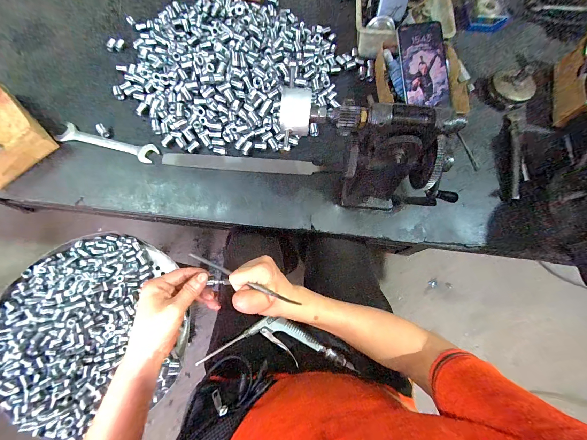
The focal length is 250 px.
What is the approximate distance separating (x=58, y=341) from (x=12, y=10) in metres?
0.68

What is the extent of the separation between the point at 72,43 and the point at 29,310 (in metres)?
0.54

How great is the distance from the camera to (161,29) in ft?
1.60

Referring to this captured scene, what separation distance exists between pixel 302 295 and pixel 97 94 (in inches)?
20.00

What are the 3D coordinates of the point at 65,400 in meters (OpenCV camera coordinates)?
(-0.428, 0.340, 0.475)

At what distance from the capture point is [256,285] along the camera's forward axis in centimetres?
32.7

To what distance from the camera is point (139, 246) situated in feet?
1.91

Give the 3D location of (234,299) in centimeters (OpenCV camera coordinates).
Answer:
(-7.6, 10.3, 32.8)

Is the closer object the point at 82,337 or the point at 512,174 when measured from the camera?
the point at 512,174

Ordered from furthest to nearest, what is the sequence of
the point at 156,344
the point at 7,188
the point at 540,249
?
1. the point at 540,249
2. the point at 7,188
3. the point at 156,344

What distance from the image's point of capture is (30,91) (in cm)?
45.3

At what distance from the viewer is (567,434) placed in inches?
7.97

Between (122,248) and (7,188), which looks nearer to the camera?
(7,188)

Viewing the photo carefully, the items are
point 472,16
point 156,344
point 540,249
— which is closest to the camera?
point 156,344

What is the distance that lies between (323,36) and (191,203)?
0.42 metres

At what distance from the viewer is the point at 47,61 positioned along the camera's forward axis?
1.548 ft

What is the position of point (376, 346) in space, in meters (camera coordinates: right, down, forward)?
(0.116, 0.177, 0.353)

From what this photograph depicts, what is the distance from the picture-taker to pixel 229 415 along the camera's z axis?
353 millimetres

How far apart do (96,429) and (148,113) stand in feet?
1.46

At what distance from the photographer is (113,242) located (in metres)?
0.57

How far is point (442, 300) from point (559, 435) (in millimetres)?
930

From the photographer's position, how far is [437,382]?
11.82 inches
